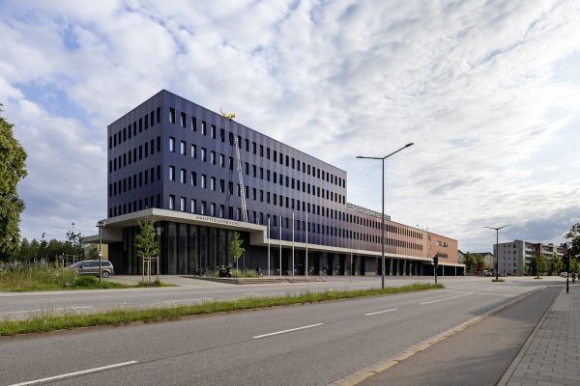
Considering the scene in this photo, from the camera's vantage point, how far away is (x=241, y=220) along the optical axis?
195 ft

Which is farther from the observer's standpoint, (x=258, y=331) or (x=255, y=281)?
(x=255, y=281)

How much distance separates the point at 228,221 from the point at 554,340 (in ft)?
150

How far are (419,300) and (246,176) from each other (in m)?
40.4

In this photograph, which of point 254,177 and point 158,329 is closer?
point 158,329

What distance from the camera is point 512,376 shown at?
6656mm

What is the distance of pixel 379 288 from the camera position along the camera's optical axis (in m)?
33.8

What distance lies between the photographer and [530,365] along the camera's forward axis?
296 inches

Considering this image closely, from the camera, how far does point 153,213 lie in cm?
4572

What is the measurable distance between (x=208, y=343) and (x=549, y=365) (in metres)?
5.79

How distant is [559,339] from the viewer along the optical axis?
1057 centimetres

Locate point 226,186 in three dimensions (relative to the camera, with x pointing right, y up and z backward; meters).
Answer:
(-7.54, 0.75, -57.62)

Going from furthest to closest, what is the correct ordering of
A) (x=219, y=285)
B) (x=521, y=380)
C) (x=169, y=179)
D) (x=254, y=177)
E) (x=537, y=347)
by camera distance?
(x=254, y=177)
(x=169, y=179)
(x=219, y=285)
(x=537, y=347)
(x=521, y=380)

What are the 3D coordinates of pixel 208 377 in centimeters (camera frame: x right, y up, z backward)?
(-108, -244, -639)

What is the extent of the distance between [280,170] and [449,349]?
60.3 m

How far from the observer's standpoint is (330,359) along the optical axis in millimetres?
7855

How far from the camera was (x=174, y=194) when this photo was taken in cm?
5000

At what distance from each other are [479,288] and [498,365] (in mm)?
37549

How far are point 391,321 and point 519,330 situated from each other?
129 inches

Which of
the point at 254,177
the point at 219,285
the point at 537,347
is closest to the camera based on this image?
the point at 537,347

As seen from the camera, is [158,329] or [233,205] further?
[233,205]

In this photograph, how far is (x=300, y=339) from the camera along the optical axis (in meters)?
9.88

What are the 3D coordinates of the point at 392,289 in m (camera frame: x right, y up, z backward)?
(6.27, -5.92, -29.47)
